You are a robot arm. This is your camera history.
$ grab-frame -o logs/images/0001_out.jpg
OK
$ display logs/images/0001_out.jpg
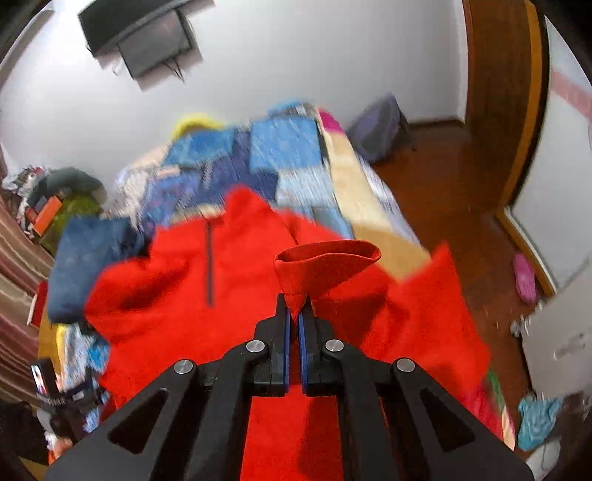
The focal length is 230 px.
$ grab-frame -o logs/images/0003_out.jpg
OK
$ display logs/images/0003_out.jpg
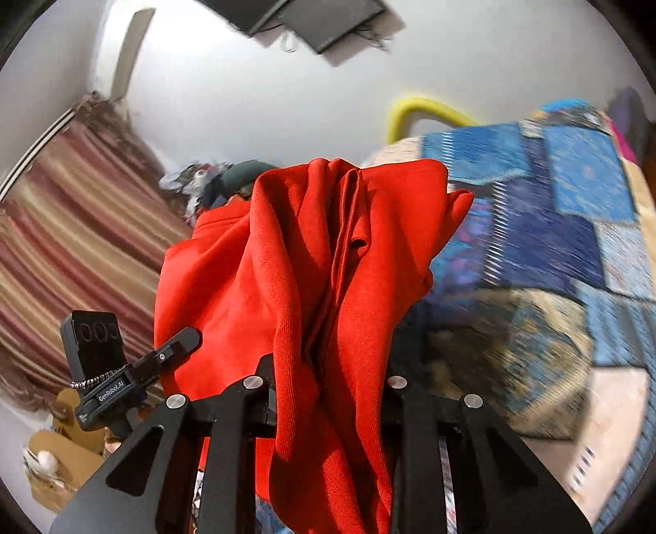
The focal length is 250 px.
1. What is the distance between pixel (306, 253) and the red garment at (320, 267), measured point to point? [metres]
0.009 m
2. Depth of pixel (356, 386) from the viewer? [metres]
0.077 m
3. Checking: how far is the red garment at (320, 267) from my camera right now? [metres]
0.103 m
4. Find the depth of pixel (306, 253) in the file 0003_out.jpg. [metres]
0.106 m
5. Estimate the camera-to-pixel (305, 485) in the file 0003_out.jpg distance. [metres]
0.061 m
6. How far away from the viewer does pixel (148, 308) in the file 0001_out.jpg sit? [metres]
0.316 m
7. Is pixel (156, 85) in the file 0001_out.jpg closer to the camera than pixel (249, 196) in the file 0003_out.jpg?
yes
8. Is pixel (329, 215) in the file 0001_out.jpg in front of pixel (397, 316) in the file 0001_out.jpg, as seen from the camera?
no
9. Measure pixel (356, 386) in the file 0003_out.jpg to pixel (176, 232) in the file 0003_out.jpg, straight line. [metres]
1.821 m
